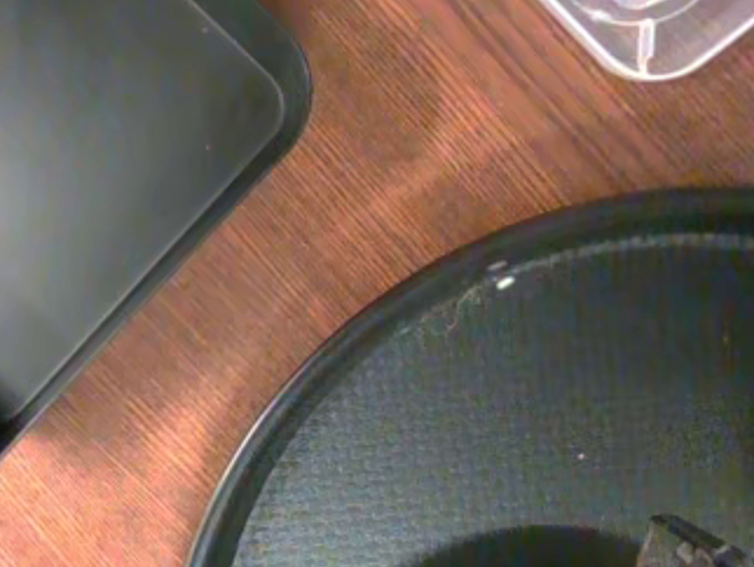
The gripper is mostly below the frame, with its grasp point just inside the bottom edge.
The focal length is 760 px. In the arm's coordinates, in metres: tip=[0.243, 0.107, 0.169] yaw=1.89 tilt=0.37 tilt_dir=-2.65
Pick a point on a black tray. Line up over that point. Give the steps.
Black tray: pixel (689, 352)
Spot straight below the gripper: (305, 342)
Offset right in the picture ~ 0.134 m
Offset up in the picture ~ 0.000 m
Picture right, in the arm's axes = (cos(yaw), sin(yaw)) = (cos(1.89), sin(1.89)) = (-0.314, 0.949)
Picture up, in the arm's axes = (-sin(yaw), cos(yaw)) = (-0.949, -0.314)
Move = offset right * picture right + offset up * picture up = 0.134 * (-0.314, 0.949) + 0.000 * (-0.949, -0.314) = (-0.042, 0.127) m
New position = tip + move = (0.243, 0.107) + (-0.042, 0.127) = (0.201, 0.234) m
Length of the move = sqrt((-0.042)**2 + 0.127**2) = 0.134 m
Lined up before the move (within 0.02 m)? 0.134 >= 0.02, so no
